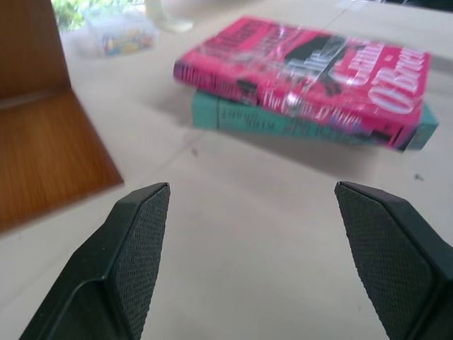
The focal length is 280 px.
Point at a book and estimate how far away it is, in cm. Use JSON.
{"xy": [357, 86], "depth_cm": 24.6}
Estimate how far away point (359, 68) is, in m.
0.270
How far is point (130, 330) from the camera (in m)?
0.064
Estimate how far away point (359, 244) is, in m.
0.085
